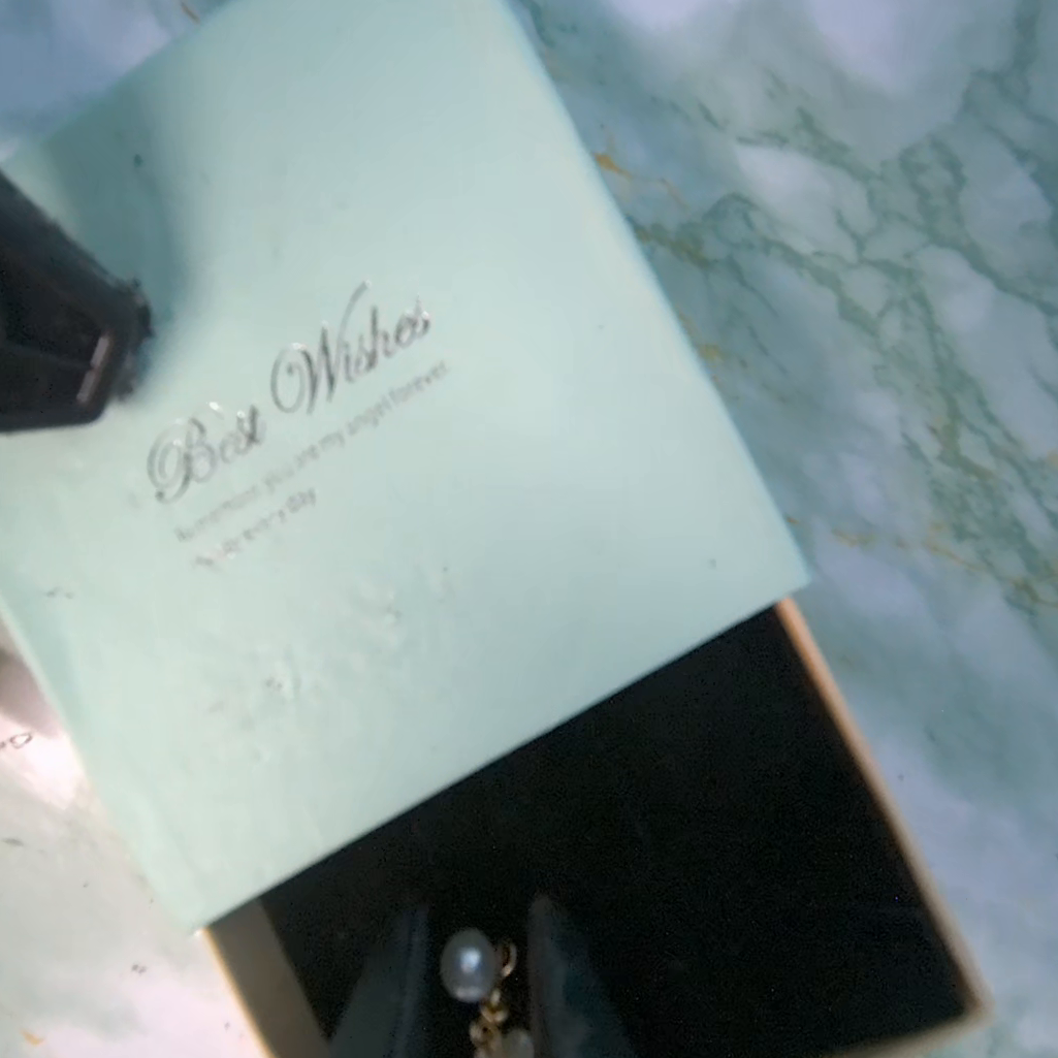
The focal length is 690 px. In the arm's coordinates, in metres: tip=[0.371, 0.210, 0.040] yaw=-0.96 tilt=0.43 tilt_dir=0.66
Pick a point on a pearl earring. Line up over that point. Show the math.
Pearl earring: pixel (468, 958)
Where the gripper would land: (461, 945)
Gap right in the picture ~ 0.000 m
Gap up in the picture ~ -0.001 m
Picture right, in the arm's axes = (cos(yaw), sin(yaw)) = (cos(-0.96), sin(-0.96)) = (0.574, -0.819)
Picture up, in the arm's axes = (-sin(yaw), cos(yaw)) = (0.819, 0.574)
Move = gap right * picture right + gap up * picture up = 0.000 * (0.574, -0.819) + (-0.001) * (0.819, 0.574) = (-0.001, -0.001) m
Goal = tip + move = (0.371, 0.210) + (-0.001, -0.001) = (0.370, 0.209) m
Distance to move = sqrt((-0.001)**2 + (-0.001)**2) = 0.001 m
Lined up to begin with (within 0.02 m)? 0.001 < 0.02, so yes
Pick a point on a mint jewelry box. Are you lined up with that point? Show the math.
Mint jewelry box: pixel (339, 545)
Where the gripper would land: (461, 945)
Gap right in the picture ~ -0.015 m
Gap up in the picture ~ 0.051 m
Picture right, in the arm's axes = (cos(yaw), sin(yaw)) = (cos(-0.96), sin(-0.96)) = (0.574, -0.819)
Picture up, in the arm's axes = (-sin(yaw), cos(yaw)) = (0.819, 0.574)
Move = gap right * picture right + gap up * picture up = -0.015 * (0.574, -0.819) + 0.051 * (0.819, 0.574) = (0.033, 0.042) m
Goal = tip + move = (0.371, 0.210) + (0.033, 0.042) = (0.404, 0.252) m
Distance to move = sqrt(0.033**2 + 0.042**2) = 0.053 m
Lined up (within 0.02 m)? 0.053 >= 0.02, so no
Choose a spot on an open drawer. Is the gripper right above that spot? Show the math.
Open drawer: pixel (767, 855)
Where the gripper would land: (461, 945)
Gap right in the picture ~ 0.039 m
Gap up in the picture ~ 0.014 m
Picture right, in the arm's axes = (cos(yaw), sin(yaw)) = (cos(-0.96), sin(-0.96)) = (0.574, -0.819)
Picture up, in the arm's axes = (-sin(yaw), cos(yaw)) = (0.819, 0.574)
Move = gap right * picture right + gap up * picture up = 0.039 * (0.574, -0.819) + 0.014 * (0.819, 0.574) = (0.034, -0.024) m
Goal = tip + move = (0.371, 0.210) + (0.034, -0.024) = (0.405, 0.186) m
Distance to move = sqrt(0.034**2 + (-0.024)**2) = 0.042 m
Lined up (within 0.02 m)? 0.042 >= 0.02, so no
